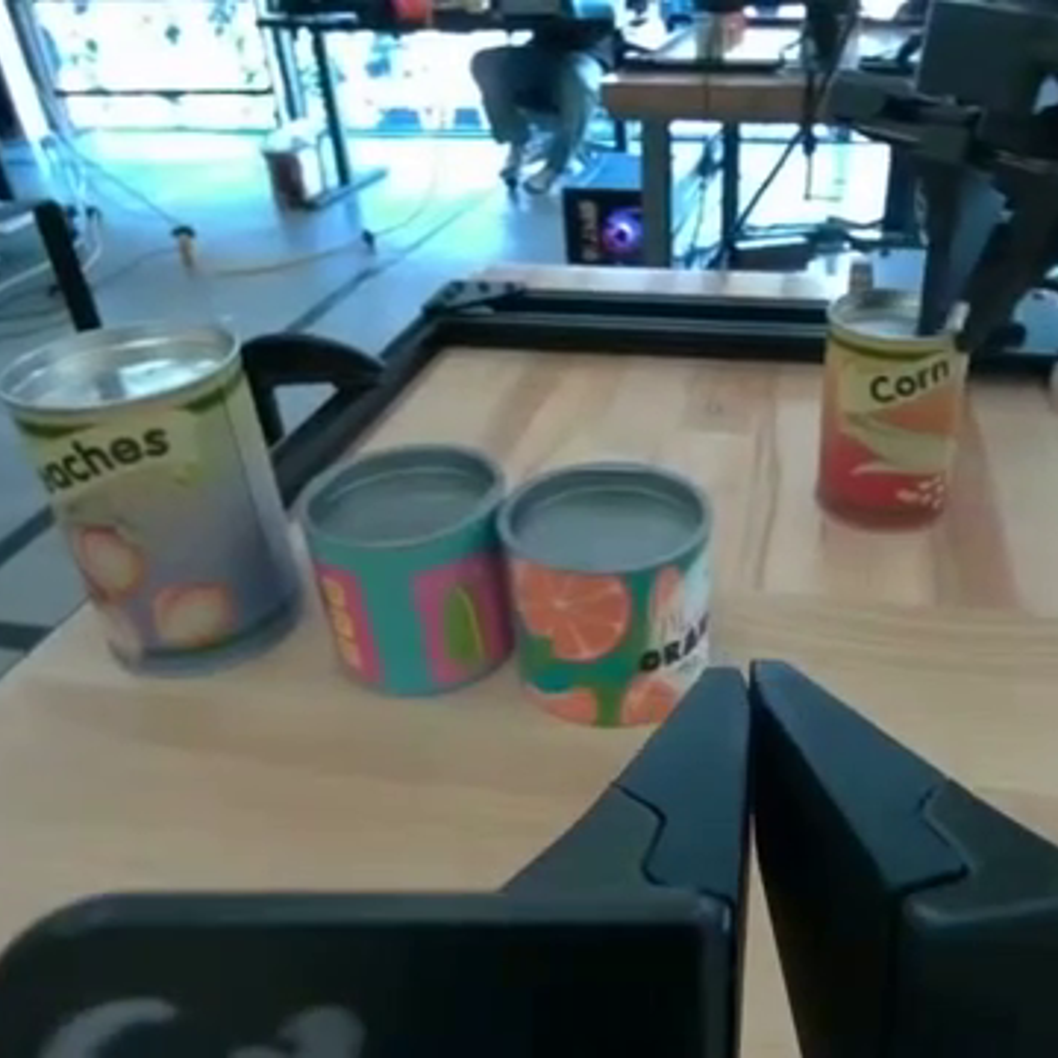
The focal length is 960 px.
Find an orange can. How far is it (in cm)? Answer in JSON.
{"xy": [606, 598], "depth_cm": 26.4}
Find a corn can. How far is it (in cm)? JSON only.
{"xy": [891, 418], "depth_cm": 43.3}
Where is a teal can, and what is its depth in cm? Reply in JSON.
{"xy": [409, 574], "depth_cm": 27.7}
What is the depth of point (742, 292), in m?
0.740
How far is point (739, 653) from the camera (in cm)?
32.3
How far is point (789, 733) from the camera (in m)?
0.085
